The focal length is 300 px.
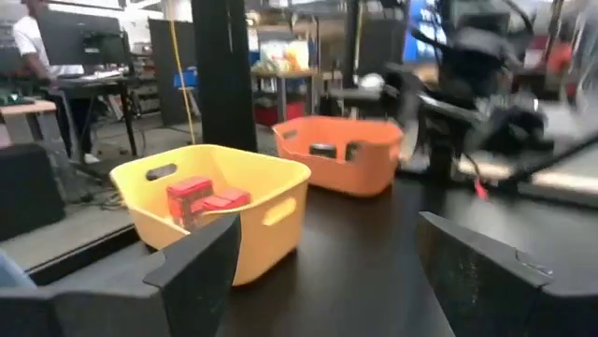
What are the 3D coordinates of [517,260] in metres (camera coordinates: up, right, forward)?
(-0.020, 0.049, 0.069)

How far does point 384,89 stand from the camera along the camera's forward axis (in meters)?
0.418

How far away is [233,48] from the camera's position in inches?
113.33

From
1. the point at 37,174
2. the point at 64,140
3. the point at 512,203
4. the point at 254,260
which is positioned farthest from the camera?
the point at 64,140

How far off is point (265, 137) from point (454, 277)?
3710 mm

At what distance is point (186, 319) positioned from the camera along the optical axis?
0.067 metres

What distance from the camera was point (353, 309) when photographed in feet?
1.172

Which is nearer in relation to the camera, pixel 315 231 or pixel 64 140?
pixel 315 231

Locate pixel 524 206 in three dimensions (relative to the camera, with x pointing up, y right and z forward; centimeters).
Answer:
(-7.2, 46.7, 62.8)

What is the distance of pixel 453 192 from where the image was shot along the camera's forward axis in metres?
0.689

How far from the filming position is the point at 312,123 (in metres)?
0.802

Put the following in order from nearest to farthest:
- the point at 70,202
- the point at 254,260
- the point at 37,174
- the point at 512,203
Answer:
the point at 254,260 → the point at 512,203 → the point at 37,174 → the point at 70,202

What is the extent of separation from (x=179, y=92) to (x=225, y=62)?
1156 mm

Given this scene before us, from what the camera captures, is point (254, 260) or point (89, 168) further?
point (89, 168)

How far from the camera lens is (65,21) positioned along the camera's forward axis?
2399 mm

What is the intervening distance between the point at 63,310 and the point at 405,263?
0.459 m

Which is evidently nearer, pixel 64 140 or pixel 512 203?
pixel 512 203

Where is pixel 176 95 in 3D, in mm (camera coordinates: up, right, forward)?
(974, -1595, 3834)

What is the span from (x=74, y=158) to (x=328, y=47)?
3947 mm

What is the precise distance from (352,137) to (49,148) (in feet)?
8.954

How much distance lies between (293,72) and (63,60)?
2.046 metres

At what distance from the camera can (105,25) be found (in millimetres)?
2632

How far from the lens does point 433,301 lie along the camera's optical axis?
0.372m
